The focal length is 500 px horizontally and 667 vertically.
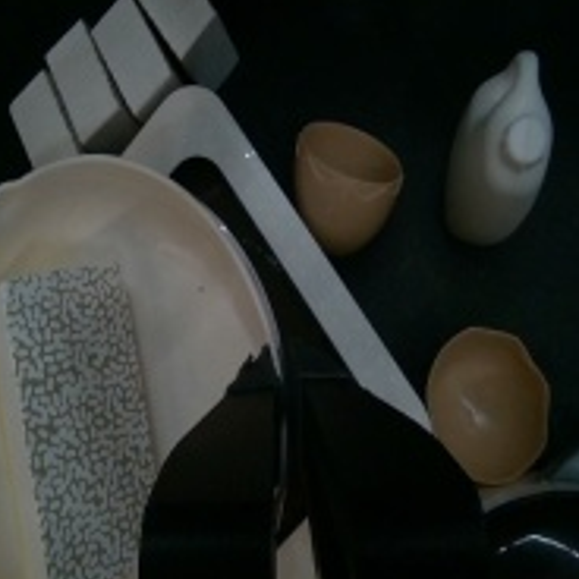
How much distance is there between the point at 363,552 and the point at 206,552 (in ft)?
0.075

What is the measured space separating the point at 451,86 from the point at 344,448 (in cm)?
17.4

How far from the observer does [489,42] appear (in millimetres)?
223

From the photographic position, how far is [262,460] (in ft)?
0.279

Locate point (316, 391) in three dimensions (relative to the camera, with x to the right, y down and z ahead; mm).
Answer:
(6, 17, 107)

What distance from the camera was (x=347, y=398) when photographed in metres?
0.104

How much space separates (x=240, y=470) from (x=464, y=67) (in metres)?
0.191

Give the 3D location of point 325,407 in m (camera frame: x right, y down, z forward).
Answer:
(0.007, 0.018, 0.101)

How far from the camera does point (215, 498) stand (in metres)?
0.075

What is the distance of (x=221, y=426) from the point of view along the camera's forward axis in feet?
0.315

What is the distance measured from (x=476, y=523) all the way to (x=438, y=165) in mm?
166

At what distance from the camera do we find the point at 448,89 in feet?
0.734

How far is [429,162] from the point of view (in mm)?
221

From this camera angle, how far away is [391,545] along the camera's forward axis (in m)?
0.072

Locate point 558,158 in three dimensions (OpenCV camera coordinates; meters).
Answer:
(0.112, -0.041, 0.213)

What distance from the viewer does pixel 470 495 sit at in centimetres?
7.5
